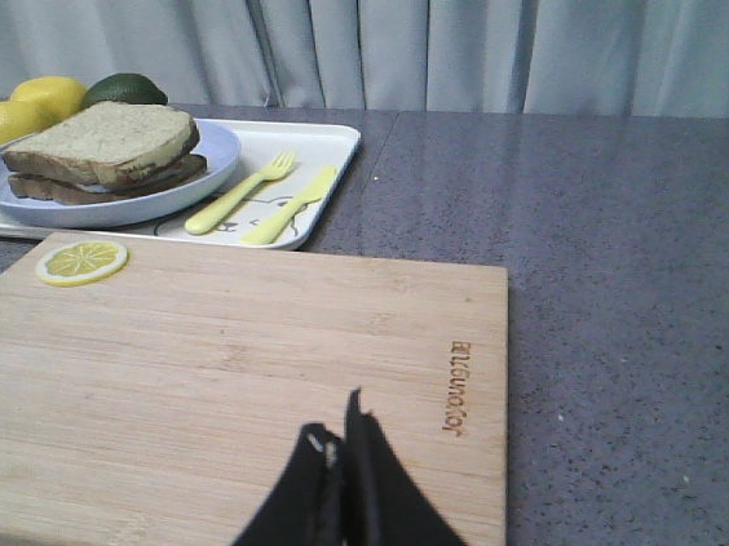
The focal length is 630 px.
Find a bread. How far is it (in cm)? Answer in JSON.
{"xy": [114, 145], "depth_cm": 49.2}
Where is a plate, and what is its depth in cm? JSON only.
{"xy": [220, 145], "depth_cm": 62.2}
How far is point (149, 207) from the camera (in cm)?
48.6
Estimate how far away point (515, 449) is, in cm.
30.1
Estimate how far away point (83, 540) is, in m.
0.252
